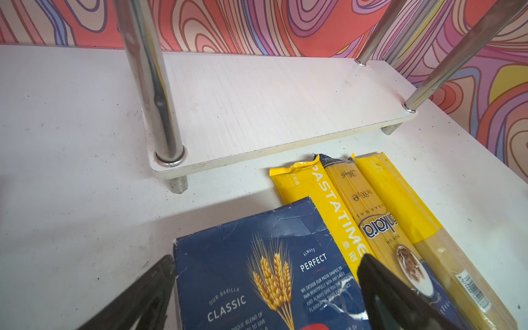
Relative to the jaws, the side-to-side position of the yellow bag at x=301, y=181 is 5.1 cm right.
The yellow bag at x=301, y=181 lies at roughly 26.2 cm from the camera.
